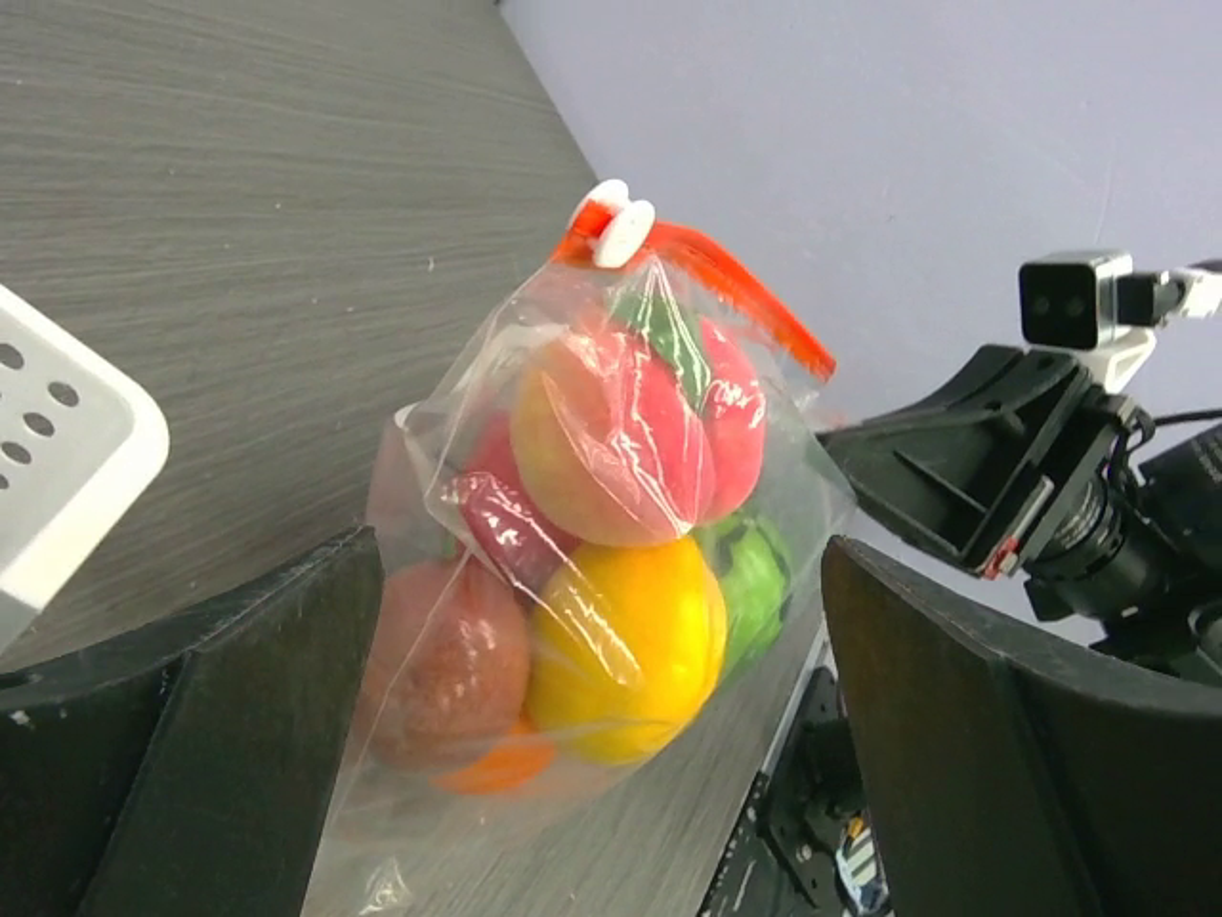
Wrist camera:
After rotating the image 180 degrees, would the red fruit located at (447, 673) be shown higher than the green fruit located at (655, 316)?

yes

Suppose the green fruit located at (655, 316) gets towed away from the red fruit located at (447, 673). Which side of the green fruit located at (655, 316) is at the back, left or right?

left

Hit the white slotted basket located at (83, 430) from its right side, as seen in the image: would it move toward the picture's middle?

no

When shrinking the frame from the left edge only, which survives the crop longest, the red fruit located at (447, 673) or the yellow fruit located at (631, 619)?

the yellow fruit

For someone behind the camera facing the same way, is the white slotted basket located at (83, 430) on their left-hand side?

yes

